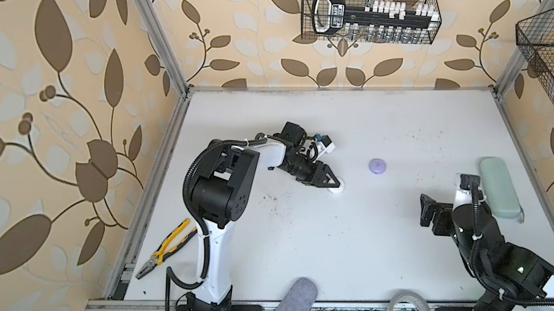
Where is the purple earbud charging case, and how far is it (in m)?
(377, 166), 1.000 m
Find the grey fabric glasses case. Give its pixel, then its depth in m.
(298, 300), 0.752 m
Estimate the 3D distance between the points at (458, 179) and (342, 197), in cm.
36.1
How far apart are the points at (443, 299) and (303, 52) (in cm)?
82.4
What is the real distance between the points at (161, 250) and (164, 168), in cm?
28.0
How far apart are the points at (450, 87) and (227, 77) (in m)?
0.838
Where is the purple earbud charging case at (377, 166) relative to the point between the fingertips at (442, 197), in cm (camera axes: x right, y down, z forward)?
-11.8, -4.6, 20.9
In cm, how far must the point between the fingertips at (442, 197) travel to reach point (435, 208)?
9.5
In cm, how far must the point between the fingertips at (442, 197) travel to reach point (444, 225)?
10.3
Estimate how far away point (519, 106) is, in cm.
117.8
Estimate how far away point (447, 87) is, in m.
1.245
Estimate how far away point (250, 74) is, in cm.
121.5
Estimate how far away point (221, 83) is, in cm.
125.2
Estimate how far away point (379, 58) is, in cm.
115.7
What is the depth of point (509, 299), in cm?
54.4
